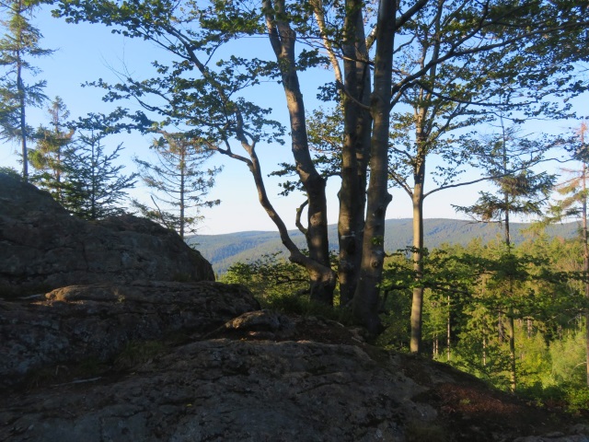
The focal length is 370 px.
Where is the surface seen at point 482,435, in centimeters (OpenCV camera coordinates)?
(187, 213, 369)

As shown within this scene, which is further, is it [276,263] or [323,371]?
[276,263]

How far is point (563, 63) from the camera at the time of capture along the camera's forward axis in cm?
931

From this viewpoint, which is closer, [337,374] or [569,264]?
[337,374]

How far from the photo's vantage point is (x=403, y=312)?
105ft

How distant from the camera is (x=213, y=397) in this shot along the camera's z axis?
367 cm

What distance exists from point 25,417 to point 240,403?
71.7 inches

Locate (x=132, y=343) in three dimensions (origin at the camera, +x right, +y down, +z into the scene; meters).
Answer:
(-2.03, 1.53, 4.66)

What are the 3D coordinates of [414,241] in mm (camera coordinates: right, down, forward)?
(5310, 915, 16406)

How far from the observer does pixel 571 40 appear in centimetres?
855

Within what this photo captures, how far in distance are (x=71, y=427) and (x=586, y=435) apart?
4.76m

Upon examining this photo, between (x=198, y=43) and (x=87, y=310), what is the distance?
6967 mm

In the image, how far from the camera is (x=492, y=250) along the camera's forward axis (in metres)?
15.7

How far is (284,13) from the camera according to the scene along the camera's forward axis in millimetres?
8320

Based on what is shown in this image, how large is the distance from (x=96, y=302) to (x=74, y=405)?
5.78 ft

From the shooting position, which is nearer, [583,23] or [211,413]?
[211,413]

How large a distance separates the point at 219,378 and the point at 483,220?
66.2 feet

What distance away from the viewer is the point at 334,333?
6242 mm

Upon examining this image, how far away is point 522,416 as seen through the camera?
4070 mm

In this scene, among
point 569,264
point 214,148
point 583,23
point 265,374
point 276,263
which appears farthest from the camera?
point 569,264

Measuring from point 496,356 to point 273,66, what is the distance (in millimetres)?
16052

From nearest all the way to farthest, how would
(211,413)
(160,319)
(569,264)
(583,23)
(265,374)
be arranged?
(211,413), (265,374), (160,319), (583,23), (569,264)

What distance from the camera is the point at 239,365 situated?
4.31 metres
